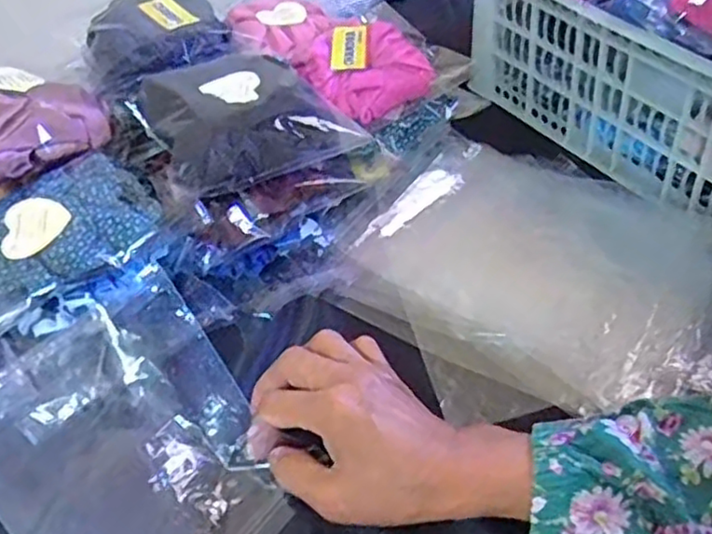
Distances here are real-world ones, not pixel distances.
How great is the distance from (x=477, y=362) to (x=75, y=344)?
0.250 metres

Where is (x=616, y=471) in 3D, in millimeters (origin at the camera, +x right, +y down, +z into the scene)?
(129, 100, 331)

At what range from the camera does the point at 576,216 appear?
0.520 metres

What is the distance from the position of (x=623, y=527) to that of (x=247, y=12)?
516 millimetres

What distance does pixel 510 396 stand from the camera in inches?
16.72

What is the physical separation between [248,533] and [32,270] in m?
0.210

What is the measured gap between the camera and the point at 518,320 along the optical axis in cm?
46.5

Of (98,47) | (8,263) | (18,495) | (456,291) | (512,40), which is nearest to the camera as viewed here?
(18,495)

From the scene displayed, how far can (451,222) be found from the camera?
0.532 meters

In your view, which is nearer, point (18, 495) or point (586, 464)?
point (586, 464)

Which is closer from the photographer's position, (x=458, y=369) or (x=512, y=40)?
(x=458, y=369)

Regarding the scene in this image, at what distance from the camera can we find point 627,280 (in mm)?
475

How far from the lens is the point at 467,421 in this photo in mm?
409

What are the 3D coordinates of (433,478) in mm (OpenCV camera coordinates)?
(41, 108, 352)

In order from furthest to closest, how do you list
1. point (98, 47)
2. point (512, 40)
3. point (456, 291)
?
point (512, 40) > point (98, 47) > point (456, 291)

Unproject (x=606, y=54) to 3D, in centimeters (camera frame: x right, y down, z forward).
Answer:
(19.7, -16.7, 51.2)

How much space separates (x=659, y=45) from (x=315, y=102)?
253mm

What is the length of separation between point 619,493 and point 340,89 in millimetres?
354

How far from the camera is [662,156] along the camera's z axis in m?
0.518

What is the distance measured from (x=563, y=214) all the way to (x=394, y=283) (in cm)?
14.8

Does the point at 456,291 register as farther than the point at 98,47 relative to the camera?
No

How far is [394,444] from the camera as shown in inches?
14.21

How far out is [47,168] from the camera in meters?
0.496
